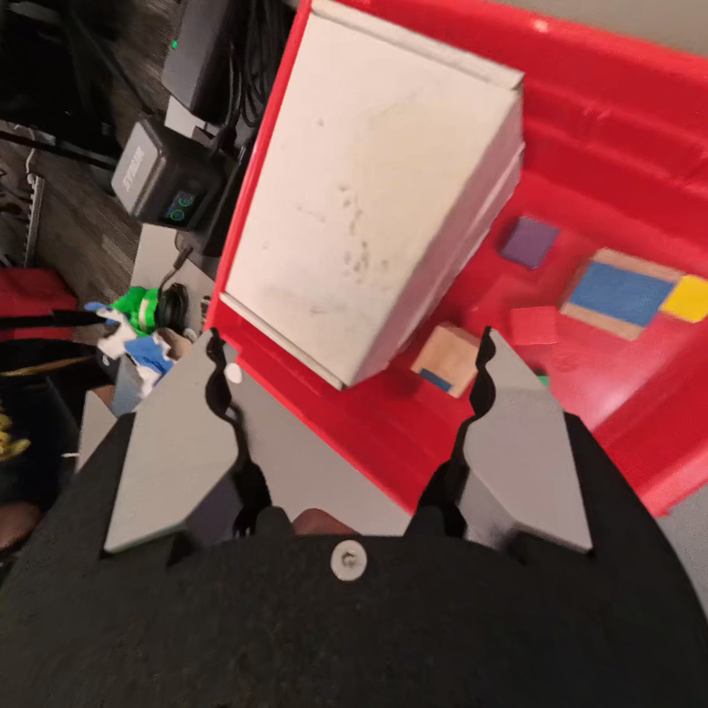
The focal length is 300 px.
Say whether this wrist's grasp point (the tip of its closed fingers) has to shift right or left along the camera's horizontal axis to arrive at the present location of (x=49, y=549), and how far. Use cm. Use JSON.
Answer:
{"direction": "left", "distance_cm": 5.6}

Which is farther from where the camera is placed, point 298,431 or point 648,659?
point 298,431

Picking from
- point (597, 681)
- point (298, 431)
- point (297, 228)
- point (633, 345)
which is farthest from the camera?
point (298, 431)

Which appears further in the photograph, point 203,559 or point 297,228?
point 297,228

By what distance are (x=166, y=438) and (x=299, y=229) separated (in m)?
0.12

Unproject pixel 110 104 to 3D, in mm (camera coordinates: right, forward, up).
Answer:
(-1089, 1330, 1118)

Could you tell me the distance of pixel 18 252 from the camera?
1.97 m

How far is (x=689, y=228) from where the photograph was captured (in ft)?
0.52

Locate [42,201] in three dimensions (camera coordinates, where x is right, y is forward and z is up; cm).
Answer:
(-182.7, 174.5, 89.4)

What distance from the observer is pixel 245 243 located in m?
0.18

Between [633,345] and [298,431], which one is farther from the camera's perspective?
[298,431]

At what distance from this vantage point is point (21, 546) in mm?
610

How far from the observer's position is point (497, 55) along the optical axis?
128 mm

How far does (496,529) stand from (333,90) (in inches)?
7.17

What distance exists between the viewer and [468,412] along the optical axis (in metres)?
0.25

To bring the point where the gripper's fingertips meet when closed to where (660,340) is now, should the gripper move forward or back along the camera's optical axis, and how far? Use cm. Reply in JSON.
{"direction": "forward", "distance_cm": 3.4}

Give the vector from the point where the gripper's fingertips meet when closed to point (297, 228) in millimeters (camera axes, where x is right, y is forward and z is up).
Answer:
(-31, 10, 54)

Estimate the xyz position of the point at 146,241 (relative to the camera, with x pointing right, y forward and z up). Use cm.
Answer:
(-27.2, 39.0, 14.7)

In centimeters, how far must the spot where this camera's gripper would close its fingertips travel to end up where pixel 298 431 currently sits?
22.2

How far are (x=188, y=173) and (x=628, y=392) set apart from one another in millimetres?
373

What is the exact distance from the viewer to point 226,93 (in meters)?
0.29

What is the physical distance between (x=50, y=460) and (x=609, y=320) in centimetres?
107.9

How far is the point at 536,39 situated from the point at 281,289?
0.499 feet

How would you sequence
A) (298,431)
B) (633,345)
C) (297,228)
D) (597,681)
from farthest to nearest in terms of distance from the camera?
(298,431) > (633,345) > (297,228) > (597,681)

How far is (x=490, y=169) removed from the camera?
0.448 feet

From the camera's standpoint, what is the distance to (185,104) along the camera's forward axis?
0.29 m

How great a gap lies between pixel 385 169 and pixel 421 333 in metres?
0.14
